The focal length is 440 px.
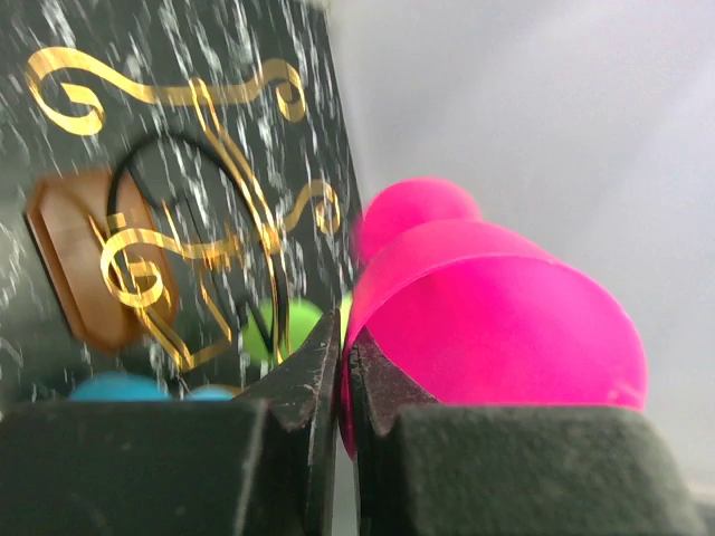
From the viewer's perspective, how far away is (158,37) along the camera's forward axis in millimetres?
623

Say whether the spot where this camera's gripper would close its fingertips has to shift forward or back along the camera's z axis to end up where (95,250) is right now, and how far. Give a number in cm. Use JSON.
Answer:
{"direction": "forward", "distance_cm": 36.4}

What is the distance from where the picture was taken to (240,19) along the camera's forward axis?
0.746 metres

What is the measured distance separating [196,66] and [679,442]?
96.6cm

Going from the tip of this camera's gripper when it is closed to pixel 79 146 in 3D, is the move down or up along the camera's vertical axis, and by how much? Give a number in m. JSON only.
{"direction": "up", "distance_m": 0.170}

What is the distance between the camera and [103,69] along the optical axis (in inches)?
21.98

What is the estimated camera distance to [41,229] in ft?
1.569

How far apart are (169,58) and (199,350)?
0.426m

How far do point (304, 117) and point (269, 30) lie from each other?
164 mm

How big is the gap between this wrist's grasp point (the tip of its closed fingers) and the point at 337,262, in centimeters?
73.0

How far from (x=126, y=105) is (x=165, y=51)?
116 millimetres

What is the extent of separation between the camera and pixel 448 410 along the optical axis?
3.3cm

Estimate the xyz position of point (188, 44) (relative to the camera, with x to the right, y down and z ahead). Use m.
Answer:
(-0.246, -0.346, 0.660)

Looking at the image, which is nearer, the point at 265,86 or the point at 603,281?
the point at 603,281

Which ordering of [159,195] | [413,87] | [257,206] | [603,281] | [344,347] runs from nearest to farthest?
[344,347] < [257,206] < [159,195] < [603,281] < [413,87]

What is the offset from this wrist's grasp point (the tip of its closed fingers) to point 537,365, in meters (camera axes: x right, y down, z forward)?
(0.070, 0.016, 0.009)

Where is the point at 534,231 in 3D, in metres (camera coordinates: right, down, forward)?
(0.328, -0.070, 0.775)

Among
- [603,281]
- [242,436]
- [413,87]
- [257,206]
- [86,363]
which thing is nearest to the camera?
[242,436]

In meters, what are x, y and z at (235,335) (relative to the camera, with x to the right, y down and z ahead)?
(-0.175, 0.099, 0.671)

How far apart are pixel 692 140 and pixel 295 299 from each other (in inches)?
25.55

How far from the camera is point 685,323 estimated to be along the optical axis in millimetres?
661

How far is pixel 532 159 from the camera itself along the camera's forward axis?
29.68 inches

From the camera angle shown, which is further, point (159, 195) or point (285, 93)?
point (285, 93)

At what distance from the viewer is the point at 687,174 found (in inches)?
24.55

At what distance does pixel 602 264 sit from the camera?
716mm

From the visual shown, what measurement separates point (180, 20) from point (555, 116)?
0.613 metres

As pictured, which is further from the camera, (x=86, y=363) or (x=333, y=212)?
(x=333, y=212)
